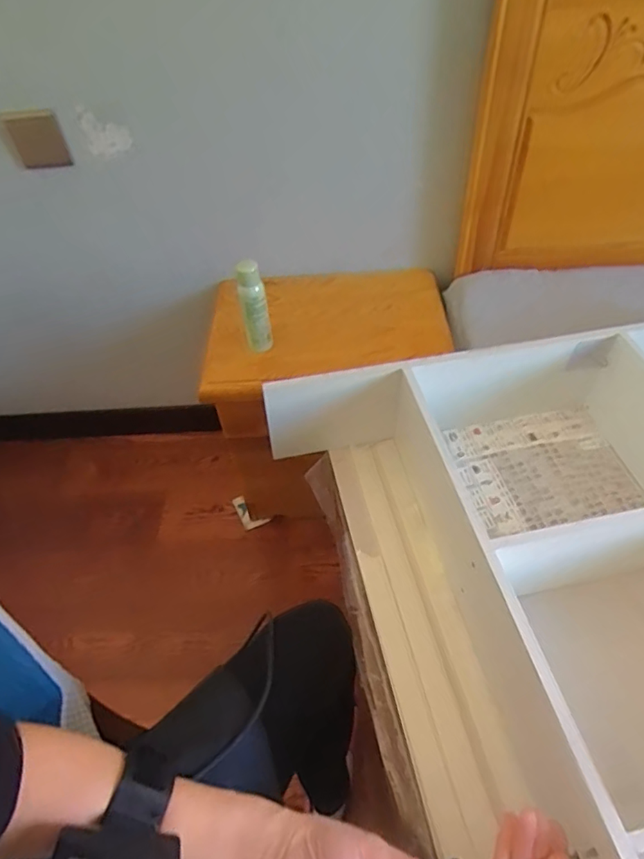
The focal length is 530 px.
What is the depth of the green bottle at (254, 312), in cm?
88.0
